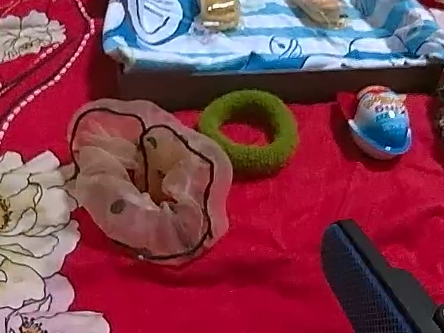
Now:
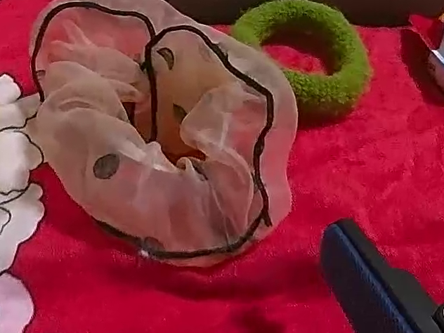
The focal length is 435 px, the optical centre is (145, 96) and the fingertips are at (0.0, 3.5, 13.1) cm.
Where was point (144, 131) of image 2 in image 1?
[140, 186]
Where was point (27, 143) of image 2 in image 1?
[67, 195]
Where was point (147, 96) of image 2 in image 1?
[142, 165]
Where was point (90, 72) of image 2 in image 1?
[107, 153]
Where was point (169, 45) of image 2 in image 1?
[154, 135]
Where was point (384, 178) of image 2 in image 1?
[299, 212]
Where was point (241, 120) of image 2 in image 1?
[196, 179]
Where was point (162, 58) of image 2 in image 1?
[150, 143]
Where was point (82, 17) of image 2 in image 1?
[100, 117]
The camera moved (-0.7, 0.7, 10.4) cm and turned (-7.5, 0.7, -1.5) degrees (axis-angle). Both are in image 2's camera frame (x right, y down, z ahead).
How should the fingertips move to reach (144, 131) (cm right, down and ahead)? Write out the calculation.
Match in image 1: (140, 186)
Lens distortion: small
With the camera's turn undone = (140, 186) rotated by (7.5, -0.7, 1.5) degrees = (133, 128)
Disparity in x = 133 - 144 = -11 px
Pixels from centre = 133 - 145 = -12 px
Depth = (focal length * move right - pixels from centre * move ahead) / disparity = (435 * (-0.7) - (-12) * 10.4) / (-11) = (-304.5 - (-124.8)) / (-11) = -179.7 / (-11) = 16.3 cm
Right of the camera = (x - centre x) * depth / focal length = (144 - 145) * 16.3 / 435 = 0.0 cm
Down from the camera = (y - centre y) * depth / focal length = (131 - 96) * 16.3 / 435 = 1.3 cm
From the fingertips = (right, down, depth) - fingertips = (0.0, 1.3, 16.3) - (0.0, 3.5, 13.1) = (0.0, -2.2, 3.2) cm
Would the fingertips close on that exact spot? no
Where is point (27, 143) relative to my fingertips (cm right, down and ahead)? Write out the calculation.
Match in image 1: (67, 195)
Lens distortion: small
With the camera's turn undone = (67, 195) rotated by (7.5, -0.7, 1.5) degrees = (61, 135)
Disparity in x = 61 - 27 = 34 px
Pixels from centre = 61 - 145 = -84 px
Depth = (focal length * move right - pixels from centre * move ahead) / disparity = (435 * (-0.7) - (-84) * 10.4) / 34 = (-304.5 - (-873.6)) / 34 = 569.1 / 34 = 16.7 cm
Right of the camera ≈ -4.7 cm
Down from the camera ≈ 1.9 cm
From the fingertips = (right, down, depth) - fingertips = (-4.7, 1.9, 16.7) - (0.0, 3.5, 13.1) = (-4.7, -1.6, 3.6) cm
Would the fingertips close on that exact spot? no
